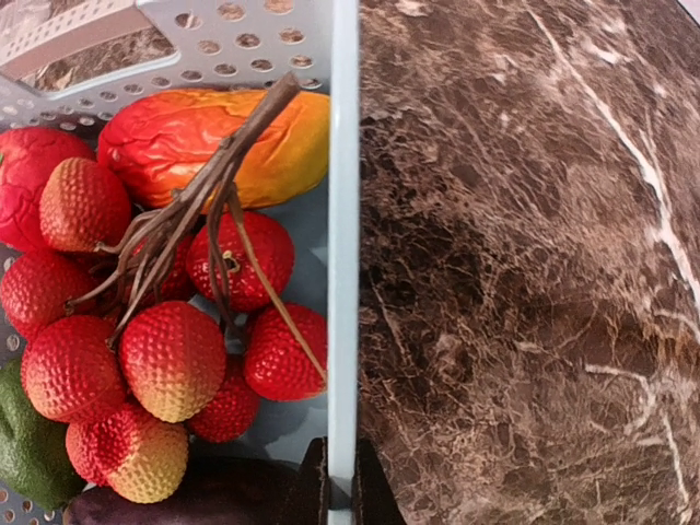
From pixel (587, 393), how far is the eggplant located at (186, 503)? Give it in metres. Around 0.176 m.
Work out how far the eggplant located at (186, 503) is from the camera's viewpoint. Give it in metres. It's 0.105 m away.
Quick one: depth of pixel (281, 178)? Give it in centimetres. It's roughly 11.9 cm from the lens.
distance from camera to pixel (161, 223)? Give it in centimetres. It's 9.4 cm away.
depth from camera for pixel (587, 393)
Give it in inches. It's about 5.6 in away.
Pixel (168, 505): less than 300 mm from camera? yep
